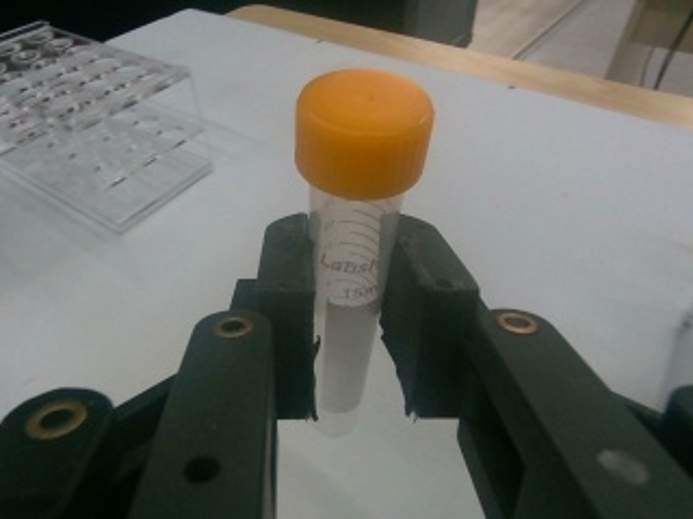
The z-distance from the camera to the point at (572, 167) is 318 millimetres.
The point at (620, 286) appears at a camera distance of 246 millimetres.
The point at (603, 440) lies at roughly 53 millimetres from the camera.
In terms of distance to the camera, between the point at (510, 100) and the point at (449, 342) the larger belongs to the point at (510, 100).
Between the point at (245, 260) and the point at (540, 44), the one closer to the camera is the point at (245, 260).
From the point at (510, 100) to the point at (540, 44) it is 2136 millimetres.
The estimated distance from the point at (449, 342) to the point at (620, 286) is 206 millimetres.
Measured in 3D, the distance from the point at (603, 440) to the point at (245, 260) is 222 millimetres.
